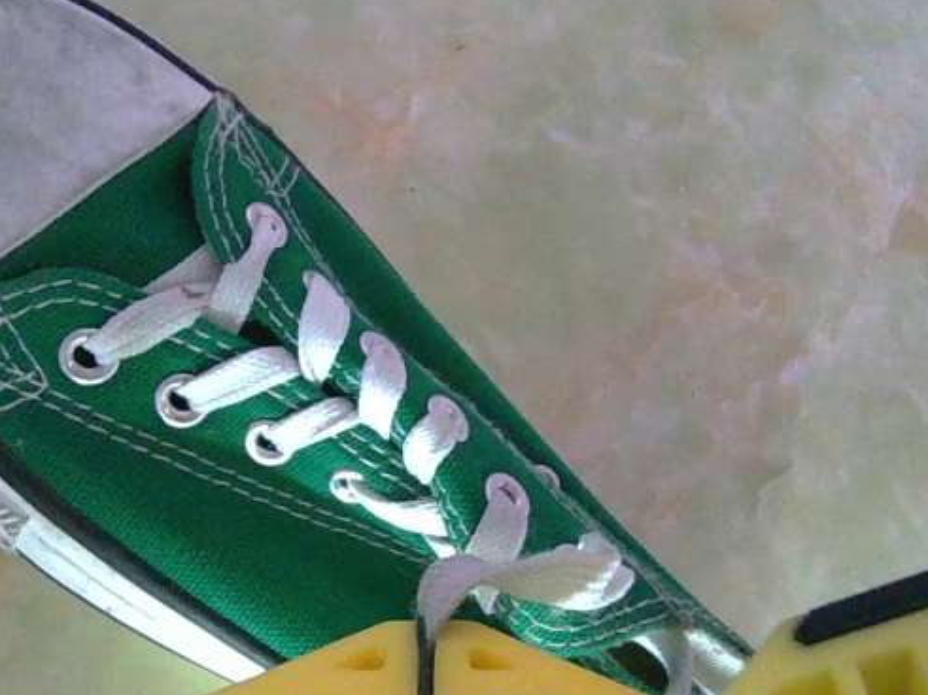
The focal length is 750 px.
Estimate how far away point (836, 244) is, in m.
0.28
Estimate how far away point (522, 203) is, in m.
0.22
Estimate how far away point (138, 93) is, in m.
0.13
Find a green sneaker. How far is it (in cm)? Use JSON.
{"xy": [148, 354], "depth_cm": 12.7}
